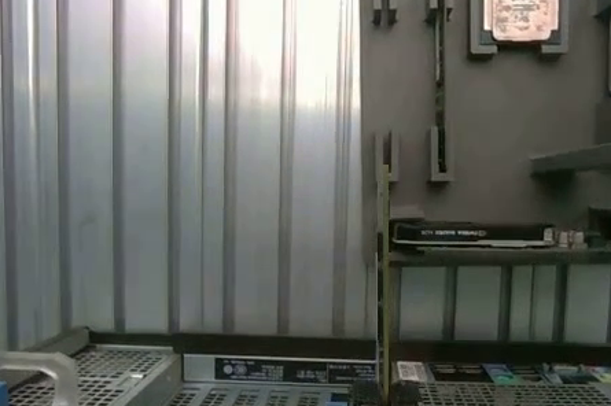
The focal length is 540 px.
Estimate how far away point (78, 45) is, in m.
0.38
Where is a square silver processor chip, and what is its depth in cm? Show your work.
Position in the image: (525, 10)
Endpoints: (492, 7), (558, 7)
Apparent size = 558 - 492 = 66 px
Physical size ≈ 4.4 cm
Depth = focal length · physical size / apparent size = 540 · 4.4 / 66 = 36.0 cm
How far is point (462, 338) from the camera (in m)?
0.39
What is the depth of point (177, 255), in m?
0.39
